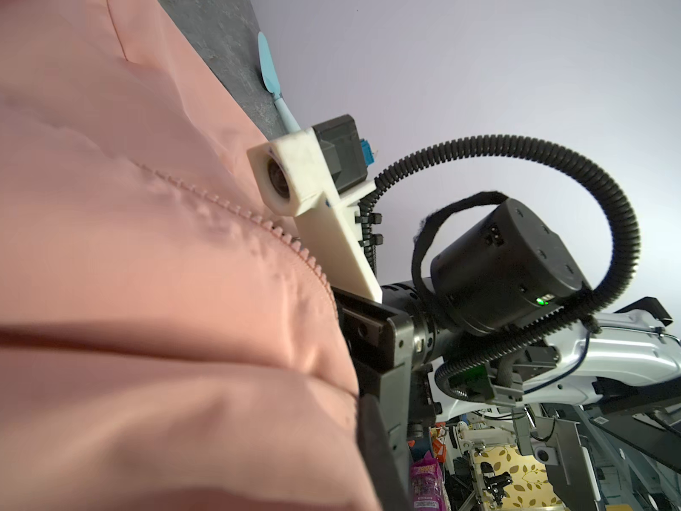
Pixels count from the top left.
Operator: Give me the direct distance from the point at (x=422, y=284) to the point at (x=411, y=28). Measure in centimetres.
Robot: approximately 58.9 cm
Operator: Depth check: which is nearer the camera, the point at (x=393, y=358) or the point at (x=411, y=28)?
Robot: the point at (x=393, y=358)
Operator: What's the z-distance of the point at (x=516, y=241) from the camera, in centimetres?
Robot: approximately 13.9 cm
